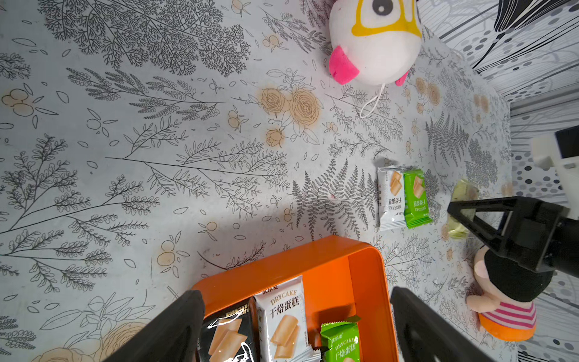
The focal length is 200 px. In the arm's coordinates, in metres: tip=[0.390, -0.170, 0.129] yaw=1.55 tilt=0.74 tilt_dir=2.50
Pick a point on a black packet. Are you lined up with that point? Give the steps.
Black packet: pixel (242, 311)
Spot straight below the gripper: (236, 250)
Error right in the image ≈ -0.001 m
Error up in the image ≈ -0.039 m
Image right, in the arm's axes = (cos(yaw), sin(yaw)) = (cos(1.55), sin(1.55)) = (0.021, 1.000)
Image up, in the arm's axes = (-sin(yaw), cos(yaw)) = (-1.000, 0.021)
Move = error right × image right + error up × image up = -0.001 × (0.021, 1.000) + (-0.039) × (-1.000, 0.021) = (0.039, -0.002) m
New position = tip + move = (0.390, -0.170) + (0.039, -0.002) = (0.429, -0.172) m
Length of the move = √(0.039² + (-0.002)²) = 0.039 m
Lined up (within 0.02 m)? 0.039 ≥ 0.02, so no
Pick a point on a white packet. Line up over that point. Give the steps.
White packet: pixel (390, 175)
Spot straight below the gripper: (236, 250)
Error right in the image ≈ 0.204 m
Error up in the image ≈ 0.079 m
Image right, in the arm's axes = (cos(yaw), sin(yaw)) = (cos(1.55), sin(1.55)) = (0.021, 1.000)
Image up, in the arm's axes = (-sin(yaw), cos(yaw)) = (-1.000, 0.021)
Move = error right × image right + error up × image up = 0.204 × (0.021, 1.000) + 0.079 × (-1.000, 0.021) = (-0.075, 0.206) m
New position = tip + move = (0.390, -0.170) + (-0.075, 0.206) = (0.315, 0.036) m
Length of the move = √((-0.075)² + 0.206²) = 0.219 m
Lined up to begin with (within 0.02 m)? 0.219 ≥ 0.02, so no
